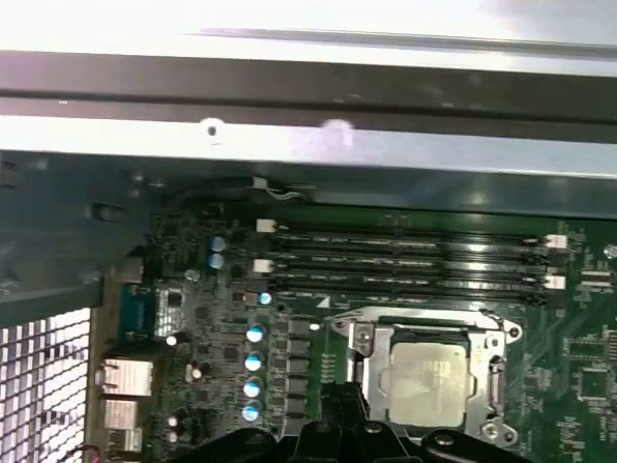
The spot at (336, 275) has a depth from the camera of 22.1cm.
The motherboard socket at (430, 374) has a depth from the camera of 21.0cm.
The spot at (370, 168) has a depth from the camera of 7.7cm.
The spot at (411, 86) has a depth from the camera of 7.4cm.
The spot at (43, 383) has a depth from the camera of 15.7cm.
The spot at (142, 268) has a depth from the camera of 20.1cm.
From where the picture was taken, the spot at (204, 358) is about 22.2cm away.
